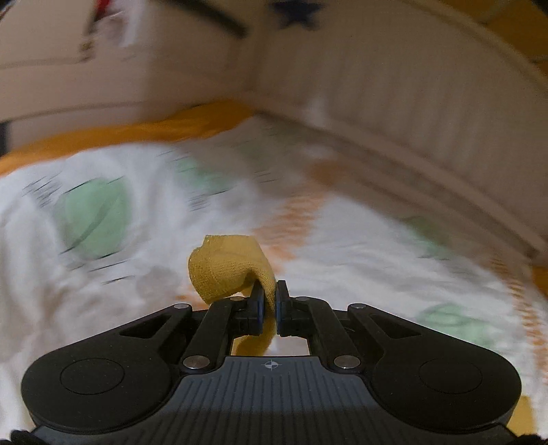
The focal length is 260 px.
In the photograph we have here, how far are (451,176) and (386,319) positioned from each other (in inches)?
44.12

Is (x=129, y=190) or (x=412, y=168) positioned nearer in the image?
(x=129, y=190)

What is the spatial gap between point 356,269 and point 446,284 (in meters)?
0.27

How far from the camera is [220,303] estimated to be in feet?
0.32

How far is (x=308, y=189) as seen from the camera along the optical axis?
2.357 feet

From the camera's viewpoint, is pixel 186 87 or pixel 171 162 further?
pixel 186 87

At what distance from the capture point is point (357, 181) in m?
0.91

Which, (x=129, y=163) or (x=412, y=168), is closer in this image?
(x=129, y=163)

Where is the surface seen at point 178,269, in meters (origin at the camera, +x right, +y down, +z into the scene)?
(-0.131, 0.058, 0.339)

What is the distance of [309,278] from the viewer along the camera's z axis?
1.314ft

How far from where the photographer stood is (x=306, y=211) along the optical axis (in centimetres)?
61.8

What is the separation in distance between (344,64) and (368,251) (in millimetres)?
831

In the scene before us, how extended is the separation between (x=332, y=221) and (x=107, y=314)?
0.53 metres

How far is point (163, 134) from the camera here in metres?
0.54

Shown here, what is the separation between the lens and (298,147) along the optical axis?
89.8cm

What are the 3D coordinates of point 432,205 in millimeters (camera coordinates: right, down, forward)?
(695, -99, 936)

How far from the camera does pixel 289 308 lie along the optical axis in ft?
0.34

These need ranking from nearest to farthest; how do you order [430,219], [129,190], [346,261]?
[129,190] < [346,261] < [430,219]

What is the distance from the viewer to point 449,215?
0.92m

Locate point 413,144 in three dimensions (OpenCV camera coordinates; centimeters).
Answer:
(61.0, -36.3, 92.7)

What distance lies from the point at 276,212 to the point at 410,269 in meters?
0.35

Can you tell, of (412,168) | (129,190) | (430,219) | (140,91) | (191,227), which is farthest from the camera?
(412,168)

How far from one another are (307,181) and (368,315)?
70.2cm
